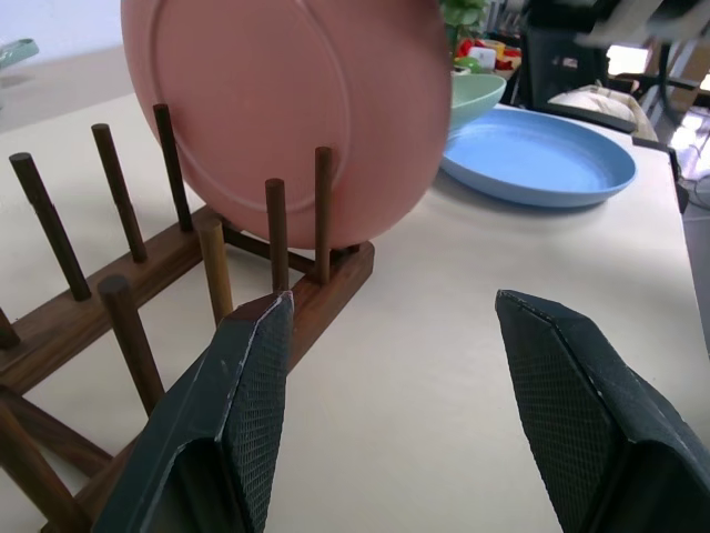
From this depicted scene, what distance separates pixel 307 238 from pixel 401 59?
103 millimetres

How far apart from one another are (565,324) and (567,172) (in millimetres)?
407

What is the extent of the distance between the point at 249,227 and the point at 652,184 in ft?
1.312

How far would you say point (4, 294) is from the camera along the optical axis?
0.246 meters

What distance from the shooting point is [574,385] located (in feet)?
0.225

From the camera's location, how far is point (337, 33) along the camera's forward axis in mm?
174

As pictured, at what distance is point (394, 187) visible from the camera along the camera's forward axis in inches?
8.40

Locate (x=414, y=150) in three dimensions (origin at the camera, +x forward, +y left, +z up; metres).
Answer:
(0.201, -0.027, 0.054)

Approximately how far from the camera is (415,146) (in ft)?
0.656

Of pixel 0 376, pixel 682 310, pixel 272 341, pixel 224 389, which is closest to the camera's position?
pixel 224 389

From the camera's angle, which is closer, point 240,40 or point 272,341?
point 272,341

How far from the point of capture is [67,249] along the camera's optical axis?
207 millimetres

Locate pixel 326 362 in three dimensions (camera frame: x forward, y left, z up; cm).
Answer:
(22.5, 1.5, -4.8)

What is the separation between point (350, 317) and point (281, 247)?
77mm

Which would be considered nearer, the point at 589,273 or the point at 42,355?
the point at 42,355

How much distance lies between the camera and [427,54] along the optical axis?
0.180 metres

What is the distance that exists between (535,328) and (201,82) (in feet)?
0.675

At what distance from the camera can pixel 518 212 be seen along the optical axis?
364 millimetres

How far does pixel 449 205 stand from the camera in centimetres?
36.4

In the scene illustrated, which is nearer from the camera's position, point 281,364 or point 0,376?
point 281,364

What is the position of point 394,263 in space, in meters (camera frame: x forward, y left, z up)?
(0.294, -0.026, 0.003)

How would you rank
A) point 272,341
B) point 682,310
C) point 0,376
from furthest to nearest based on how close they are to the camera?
point 682,310 → point 0,376 → point 272,341
